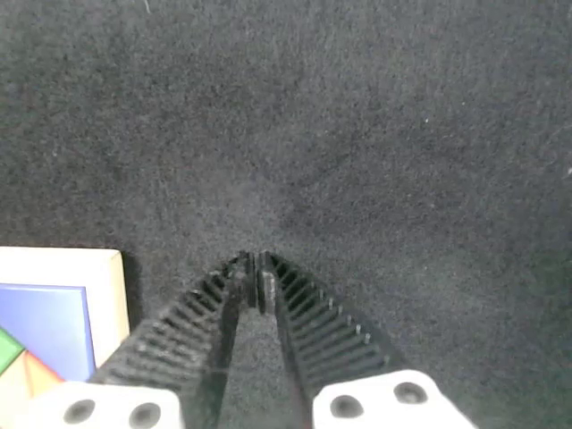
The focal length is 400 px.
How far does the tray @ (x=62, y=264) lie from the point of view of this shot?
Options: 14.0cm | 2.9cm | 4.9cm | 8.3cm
14.0cm
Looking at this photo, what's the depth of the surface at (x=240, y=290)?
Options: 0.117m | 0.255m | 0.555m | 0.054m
0.117m
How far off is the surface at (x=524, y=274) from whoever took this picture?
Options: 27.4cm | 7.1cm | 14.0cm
14.0cm
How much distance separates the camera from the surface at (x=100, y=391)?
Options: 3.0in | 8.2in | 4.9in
3.0in
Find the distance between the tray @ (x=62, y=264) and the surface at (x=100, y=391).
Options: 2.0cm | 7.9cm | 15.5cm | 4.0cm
7.9cm
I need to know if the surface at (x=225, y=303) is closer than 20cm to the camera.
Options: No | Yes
Yes
